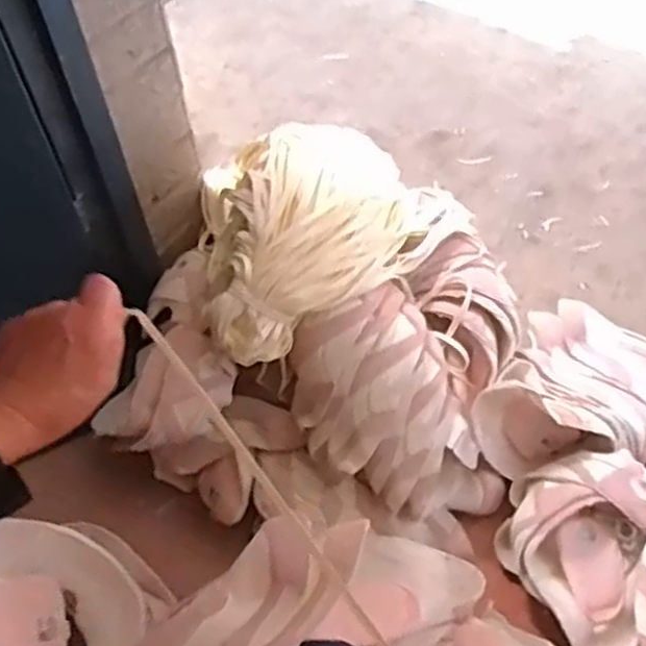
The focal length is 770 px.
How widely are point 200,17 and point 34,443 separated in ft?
5.598

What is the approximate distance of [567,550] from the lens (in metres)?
0.972

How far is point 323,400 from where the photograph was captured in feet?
2.939

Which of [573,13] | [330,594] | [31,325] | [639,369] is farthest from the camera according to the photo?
[573,13]

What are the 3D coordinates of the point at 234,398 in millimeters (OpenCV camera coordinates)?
(-108, 93, 956)

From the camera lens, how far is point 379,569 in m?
0.822

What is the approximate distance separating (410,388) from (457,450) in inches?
4.64

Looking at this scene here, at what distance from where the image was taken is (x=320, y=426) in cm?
91.3

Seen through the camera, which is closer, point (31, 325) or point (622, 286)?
point (31, 325)

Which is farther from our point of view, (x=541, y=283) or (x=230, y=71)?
(x=230, y=71)

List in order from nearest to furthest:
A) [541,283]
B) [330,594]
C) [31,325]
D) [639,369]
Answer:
[31,325], [330,594], [639,369], [541,283]

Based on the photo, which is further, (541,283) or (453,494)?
(541,283)

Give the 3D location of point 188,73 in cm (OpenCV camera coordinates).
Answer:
(-30.3, -56.2, 175.5)

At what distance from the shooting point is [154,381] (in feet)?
2.947

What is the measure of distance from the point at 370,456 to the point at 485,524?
22.1 cm

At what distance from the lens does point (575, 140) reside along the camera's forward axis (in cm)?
163.7

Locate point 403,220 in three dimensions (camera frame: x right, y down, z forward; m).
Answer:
(0.102, -0.130, 0.972)

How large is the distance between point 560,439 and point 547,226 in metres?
0.545

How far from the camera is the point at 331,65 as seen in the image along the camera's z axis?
189.6 centimetres

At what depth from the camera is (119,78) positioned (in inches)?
35.34

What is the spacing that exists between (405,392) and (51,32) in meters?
0.523

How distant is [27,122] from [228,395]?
0.366 m

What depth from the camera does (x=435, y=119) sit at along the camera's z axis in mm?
1639
